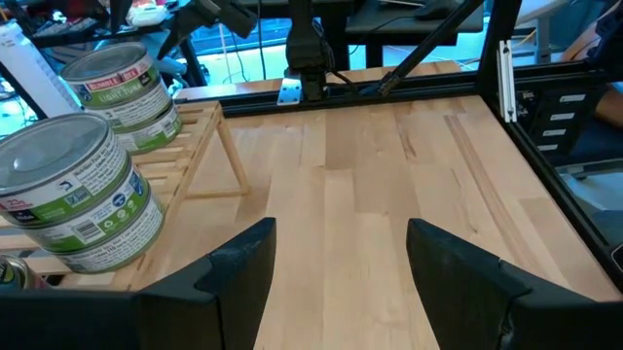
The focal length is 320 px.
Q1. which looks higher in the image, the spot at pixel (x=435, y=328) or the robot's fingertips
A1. the robot's fingertips

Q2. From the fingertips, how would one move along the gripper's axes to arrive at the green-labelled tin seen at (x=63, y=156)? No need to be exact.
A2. left by 0.17 m / up by 0.00 m / forward by 0.09 m

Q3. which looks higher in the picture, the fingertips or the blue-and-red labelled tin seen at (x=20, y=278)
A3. the fingertips

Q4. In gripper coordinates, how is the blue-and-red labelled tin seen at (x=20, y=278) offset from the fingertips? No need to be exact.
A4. left by 0.19 m / down by 0.07 m / forward by 0.06 m

